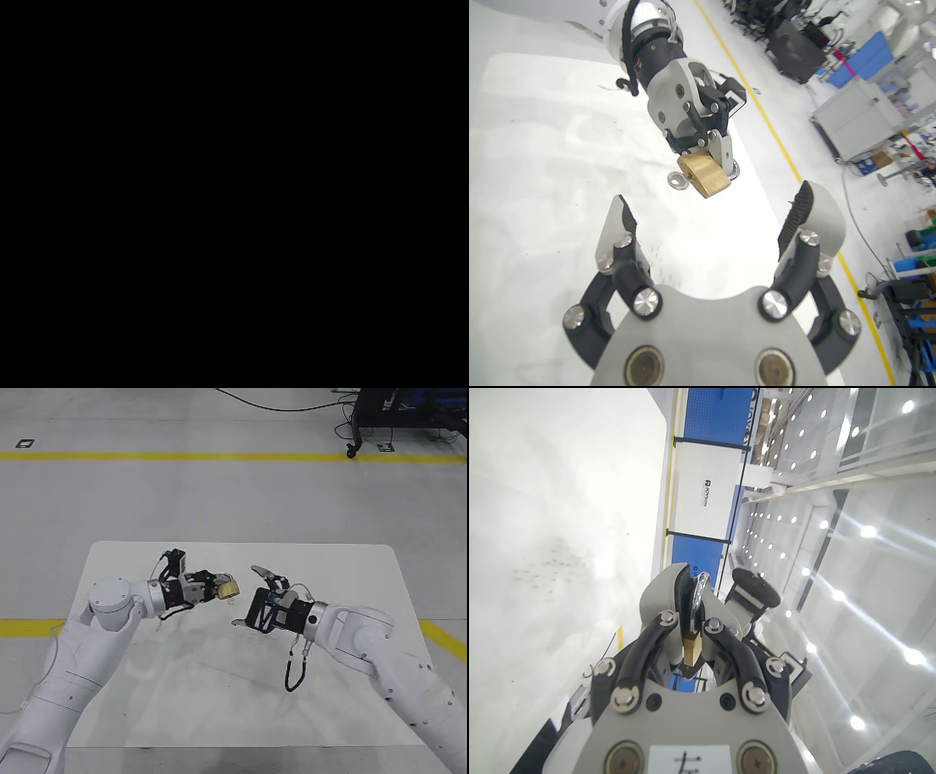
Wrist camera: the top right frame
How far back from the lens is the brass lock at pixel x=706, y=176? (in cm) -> 15.8 cm
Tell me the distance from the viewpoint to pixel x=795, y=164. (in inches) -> 81.9 in
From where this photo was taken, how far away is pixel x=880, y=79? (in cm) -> 222.0 cm
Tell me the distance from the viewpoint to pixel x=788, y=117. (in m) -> 2.613 m
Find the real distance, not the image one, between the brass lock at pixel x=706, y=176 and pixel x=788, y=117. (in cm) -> 293.6 cm
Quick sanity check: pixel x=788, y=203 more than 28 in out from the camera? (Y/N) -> Y
